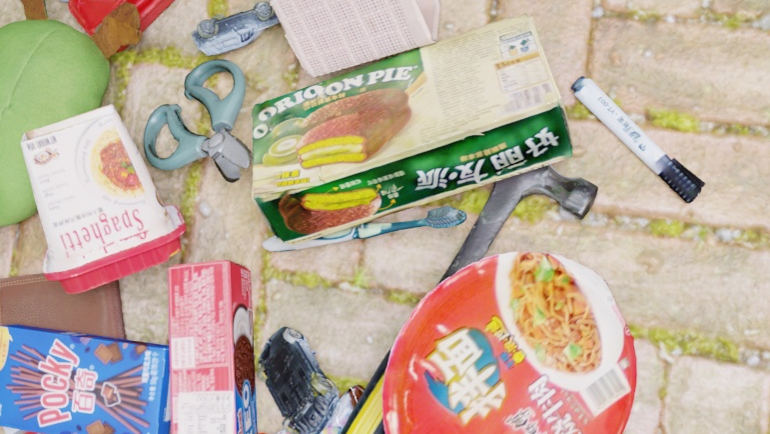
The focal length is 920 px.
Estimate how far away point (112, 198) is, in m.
0.685
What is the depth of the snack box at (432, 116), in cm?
71.5
